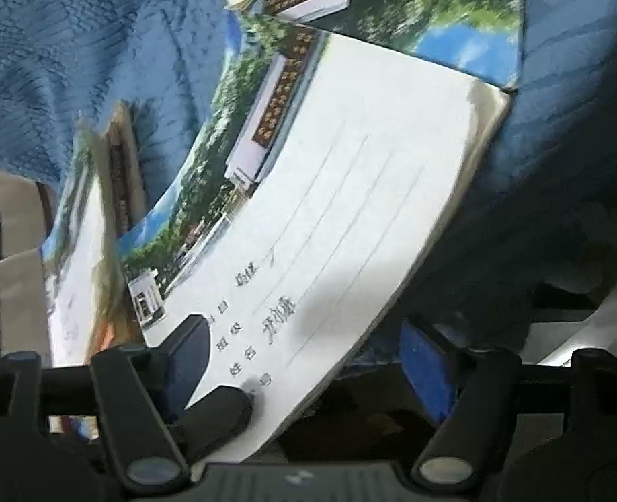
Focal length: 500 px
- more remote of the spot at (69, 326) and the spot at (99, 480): The spot at (69, 326)
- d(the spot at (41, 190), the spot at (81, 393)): 0.674m
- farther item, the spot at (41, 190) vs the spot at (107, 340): The spot at (41, 190)
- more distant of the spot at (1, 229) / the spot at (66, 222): The spot at (1, 229)
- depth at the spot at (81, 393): 0.082m
